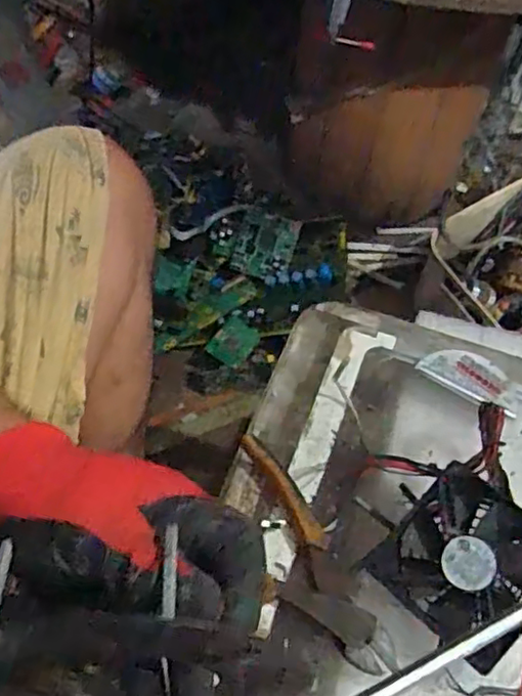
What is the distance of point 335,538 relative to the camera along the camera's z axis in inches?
17.54

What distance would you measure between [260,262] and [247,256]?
2.2 centimetres

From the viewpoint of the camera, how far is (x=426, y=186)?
1.056m

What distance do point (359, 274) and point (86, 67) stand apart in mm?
767

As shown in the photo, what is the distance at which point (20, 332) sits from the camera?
1.377ft

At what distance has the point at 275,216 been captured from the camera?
3.070 feet

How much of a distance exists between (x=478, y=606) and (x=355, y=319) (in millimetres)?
256

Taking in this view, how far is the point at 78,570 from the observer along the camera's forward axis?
0.272m

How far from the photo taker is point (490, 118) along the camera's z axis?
3.919 feet

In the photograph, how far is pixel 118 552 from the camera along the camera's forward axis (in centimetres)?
27.3

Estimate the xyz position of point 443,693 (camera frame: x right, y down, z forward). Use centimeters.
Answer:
(11.3, 21.4, 39.1)

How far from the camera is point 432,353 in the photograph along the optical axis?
546 mm

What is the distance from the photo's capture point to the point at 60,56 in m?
1.344

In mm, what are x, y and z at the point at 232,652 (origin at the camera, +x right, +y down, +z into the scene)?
(-12, 135, 281)

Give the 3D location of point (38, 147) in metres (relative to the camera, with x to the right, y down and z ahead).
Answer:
(-0.159, -0.143, 0.462)
